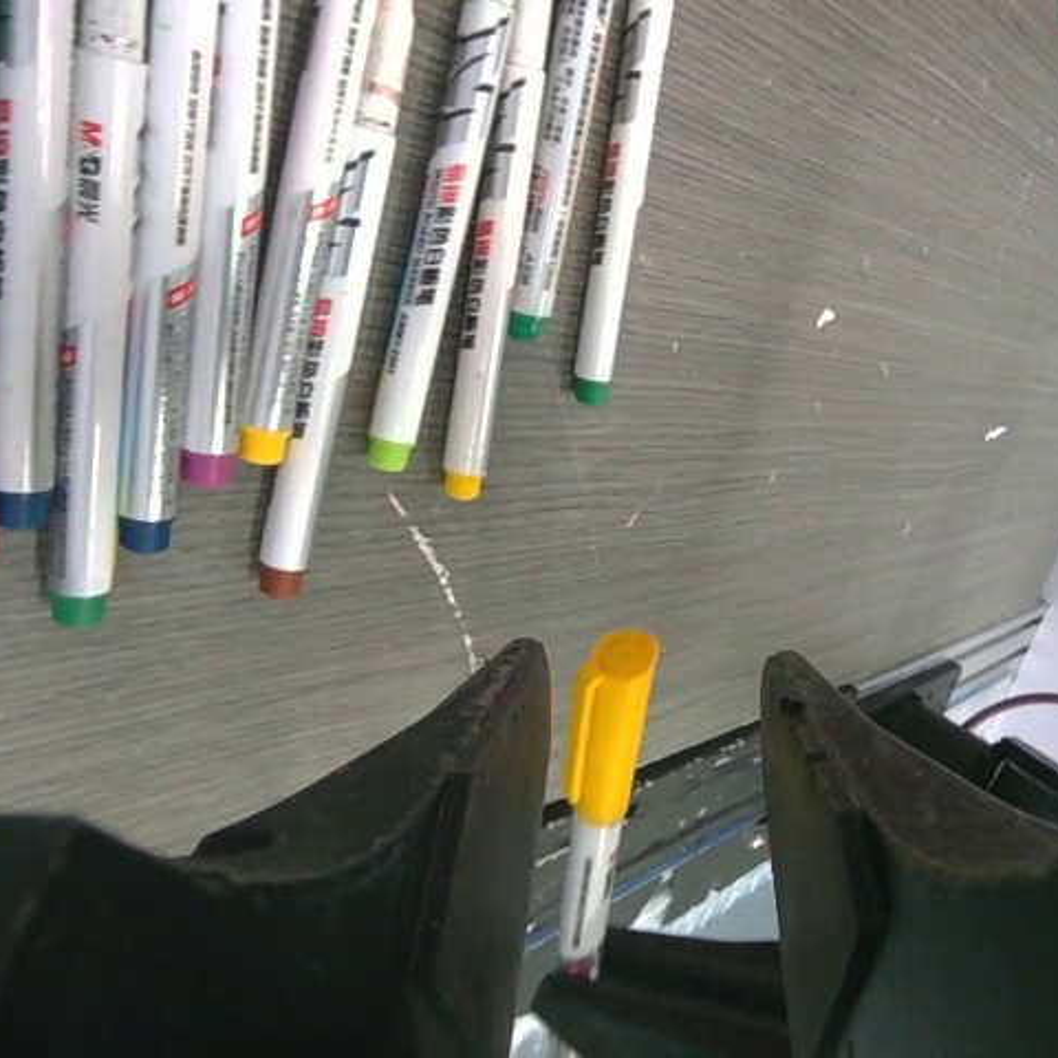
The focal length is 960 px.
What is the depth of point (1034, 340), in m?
0.52
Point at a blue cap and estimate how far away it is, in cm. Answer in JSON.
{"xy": [142, 534], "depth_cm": 17.7}
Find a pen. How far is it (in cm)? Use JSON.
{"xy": [428, 281], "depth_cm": 20.0}
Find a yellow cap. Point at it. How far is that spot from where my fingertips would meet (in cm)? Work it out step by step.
Where the fingertips would meet: at (649, 649), depth ~ 14.9 cm
Yellow cap: at (616, 673), depth ~ 16.9 cm
Forward = object depth - fingertip depth = 16.9 - 14.9 = 2.0 cm
Right of the fingertips ~ -0.6 cm
Down from the fingertips ~ 0.7 cm
Distance = sqrt(forward**2 + right**2 + down**2) = sqrt(2.0**2 + (-0.6)**2 + 0.7**2) = 2.2 cm
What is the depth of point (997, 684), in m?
0.82
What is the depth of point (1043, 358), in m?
0.55
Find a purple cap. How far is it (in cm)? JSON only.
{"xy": [201, 468], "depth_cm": 18.1}
